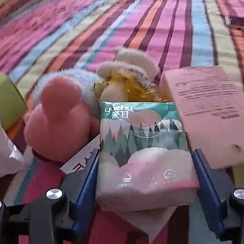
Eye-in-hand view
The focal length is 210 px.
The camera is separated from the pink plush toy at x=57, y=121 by 15.1 centimetres.
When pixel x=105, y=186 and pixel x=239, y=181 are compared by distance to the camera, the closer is pixel x=105, y=186.
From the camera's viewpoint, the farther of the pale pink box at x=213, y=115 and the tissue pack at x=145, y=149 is the pale pink box.
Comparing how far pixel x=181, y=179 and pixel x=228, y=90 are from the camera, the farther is pixel x=228, y=90.
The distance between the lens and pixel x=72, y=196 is 8.3 centimetres.
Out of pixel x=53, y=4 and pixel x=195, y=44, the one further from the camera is pixel x=53, y=4.
